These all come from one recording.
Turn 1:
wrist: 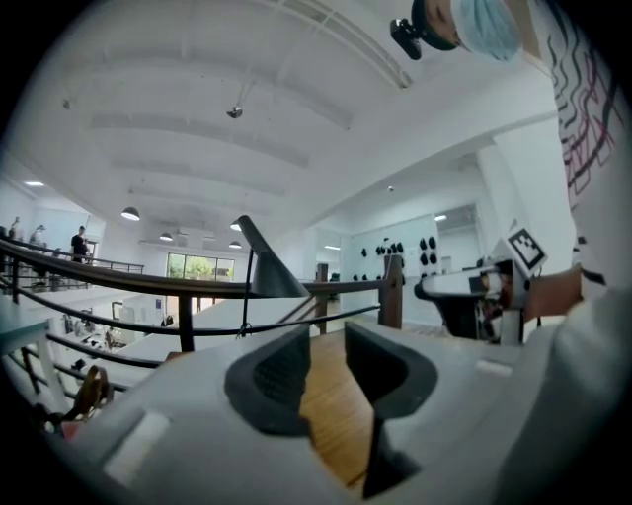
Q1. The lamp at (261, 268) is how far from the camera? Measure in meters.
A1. 0.43 m.

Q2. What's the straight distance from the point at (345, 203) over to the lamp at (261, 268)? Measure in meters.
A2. 2.34 m.

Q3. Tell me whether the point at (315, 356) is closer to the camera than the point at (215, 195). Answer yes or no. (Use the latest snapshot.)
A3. Yes.

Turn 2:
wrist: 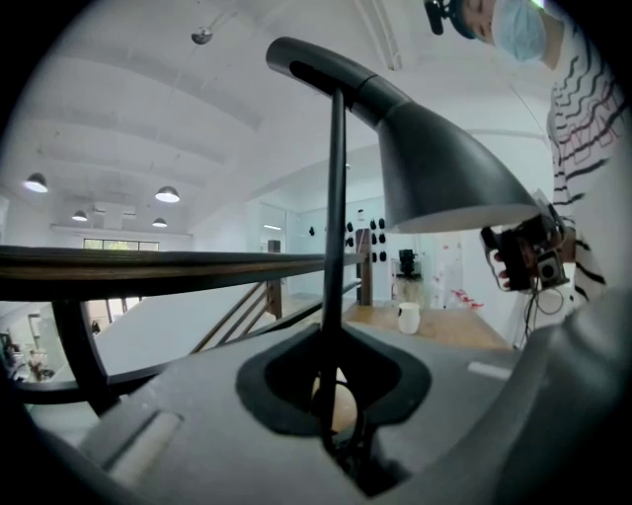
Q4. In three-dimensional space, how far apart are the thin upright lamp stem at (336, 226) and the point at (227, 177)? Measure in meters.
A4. 4.51 m.

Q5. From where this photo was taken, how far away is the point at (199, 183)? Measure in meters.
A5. 3.91 m.

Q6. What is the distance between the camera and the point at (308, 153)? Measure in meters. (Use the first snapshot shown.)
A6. 3.26 m.

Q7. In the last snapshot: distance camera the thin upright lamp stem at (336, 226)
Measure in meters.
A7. 0.10 m.

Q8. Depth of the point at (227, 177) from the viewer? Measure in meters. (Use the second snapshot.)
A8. 3.33 m.

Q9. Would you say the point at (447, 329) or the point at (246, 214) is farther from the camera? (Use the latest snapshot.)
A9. The point at (246, 214).

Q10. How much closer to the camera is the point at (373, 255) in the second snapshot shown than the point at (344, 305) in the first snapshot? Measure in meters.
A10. 1.14 m.

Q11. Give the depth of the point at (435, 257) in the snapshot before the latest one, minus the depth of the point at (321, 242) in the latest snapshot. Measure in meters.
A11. -1.50 m.

